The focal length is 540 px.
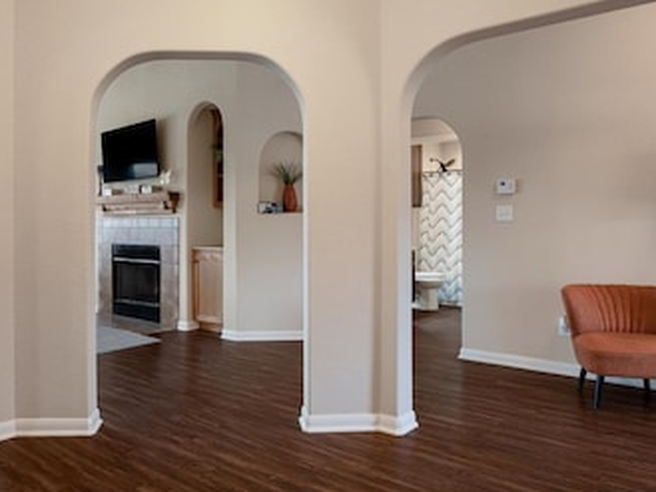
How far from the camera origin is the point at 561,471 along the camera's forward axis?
3029 mm

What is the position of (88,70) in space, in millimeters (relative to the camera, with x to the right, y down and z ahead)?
(-1408, -1028, 2939)

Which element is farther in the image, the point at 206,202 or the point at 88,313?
the point at 206,202

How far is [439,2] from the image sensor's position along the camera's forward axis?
311cm

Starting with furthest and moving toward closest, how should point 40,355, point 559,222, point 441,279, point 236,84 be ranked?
1. point 441,279
2. point 236,84
3. point 559,222
4. point 40,355

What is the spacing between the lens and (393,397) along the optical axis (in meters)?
3.38

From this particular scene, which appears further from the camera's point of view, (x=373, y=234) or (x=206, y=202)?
(x=206, y=202)

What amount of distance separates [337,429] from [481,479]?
2.76ft

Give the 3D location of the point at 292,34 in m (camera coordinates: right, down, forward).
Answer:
(-0.23, -1.27, 3.17)

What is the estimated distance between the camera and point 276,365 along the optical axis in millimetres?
4788

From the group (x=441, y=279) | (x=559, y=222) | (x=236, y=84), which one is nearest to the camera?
(x=559, y=222)

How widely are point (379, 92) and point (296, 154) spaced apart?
2.89 meters

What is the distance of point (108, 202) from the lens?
702 cm

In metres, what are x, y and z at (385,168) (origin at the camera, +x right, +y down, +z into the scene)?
(0.32, -0.47, 3.31)

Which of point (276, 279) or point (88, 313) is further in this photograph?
point (276, 279)

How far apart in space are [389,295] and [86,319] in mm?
1806

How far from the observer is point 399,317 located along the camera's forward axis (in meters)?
3.38

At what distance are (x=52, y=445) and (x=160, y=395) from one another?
38.9 inches

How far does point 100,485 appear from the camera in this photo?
99.5 inches

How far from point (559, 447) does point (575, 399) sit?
1008 mm

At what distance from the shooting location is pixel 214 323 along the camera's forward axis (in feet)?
20.2

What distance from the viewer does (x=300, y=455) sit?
3.00 meters

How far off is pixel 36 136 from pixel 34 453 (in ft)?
5.79
